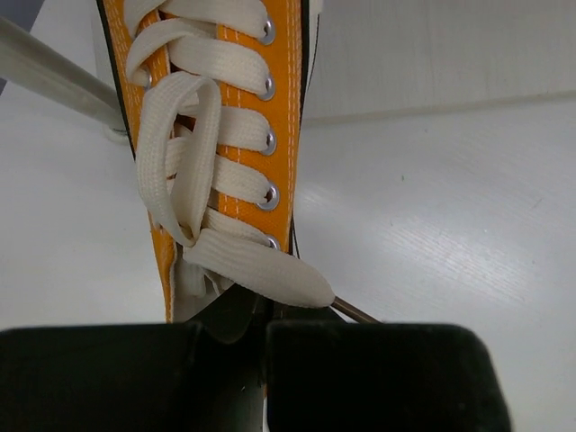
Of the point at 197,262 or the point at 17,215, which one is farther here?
the point at 17,215

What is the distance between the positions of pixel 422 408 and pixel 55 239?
395 mm

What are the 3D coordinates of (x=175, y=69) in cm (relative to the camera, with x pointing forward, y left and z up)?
(12.1, 4.0, 5.2)

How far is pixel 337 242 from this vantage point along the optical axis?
33.3 centimetres

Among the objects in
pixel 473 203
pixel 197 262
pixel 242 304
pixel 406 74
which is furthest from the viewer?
pixel 473 203

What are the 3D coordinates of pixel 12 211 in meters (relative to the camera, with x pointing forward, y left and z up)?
(0.343, 0.274, 0.010)

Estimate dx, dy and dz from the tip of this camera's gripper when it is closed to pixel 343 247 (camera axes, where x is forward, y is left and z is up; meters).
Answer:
(0.183, -0.056, -0.009)

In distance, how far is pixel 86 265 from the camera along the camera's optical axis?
34.1cm

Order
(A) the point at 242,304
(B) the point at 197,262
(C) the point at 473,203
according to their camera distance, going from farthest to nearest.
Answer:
(C) the point at 473,203, (B) the point at 197,262, (A) the point at 242,304

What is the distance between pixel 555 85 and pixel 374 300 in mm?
224

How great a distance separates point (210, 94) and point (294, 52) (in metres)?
0.031

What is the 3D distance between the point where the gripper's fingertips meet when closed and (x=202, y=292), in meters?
0.036

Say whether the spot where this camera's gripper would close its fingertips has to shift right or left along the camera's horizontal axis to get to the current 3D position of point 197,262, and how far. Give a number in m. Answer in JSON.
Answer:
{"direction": "left", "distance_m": 0.023}

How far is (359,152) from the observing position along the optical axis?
33.1 centimetres

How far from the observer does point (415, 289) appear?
331 mm

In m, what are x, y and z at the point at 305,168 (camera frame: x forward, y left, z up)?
(0.333, -0.014, 0.049)

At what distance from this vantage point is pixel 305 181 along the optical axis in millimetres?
333

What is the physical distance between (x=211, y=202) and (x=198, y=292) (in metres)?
0.034

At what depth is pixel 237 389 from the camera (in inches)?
2.32

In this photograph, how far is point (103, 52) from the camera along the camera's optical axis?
26.8cm

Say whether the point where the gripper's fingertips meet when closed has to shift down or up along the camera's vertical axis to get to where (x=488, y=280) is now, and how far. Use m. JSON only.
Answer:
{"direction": "down", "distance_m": 0.039}

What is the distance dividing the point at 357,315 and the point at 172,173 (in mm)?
257

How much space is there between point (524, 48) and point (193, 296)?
0.972 feet

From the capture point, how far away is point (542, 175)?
1.066 ft

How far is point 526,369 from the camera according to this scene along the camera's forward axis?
0.328 meters

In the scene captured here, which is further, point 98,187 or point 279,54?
point 98,187

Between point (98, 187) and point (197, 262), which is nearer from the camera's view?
point (197, 262)
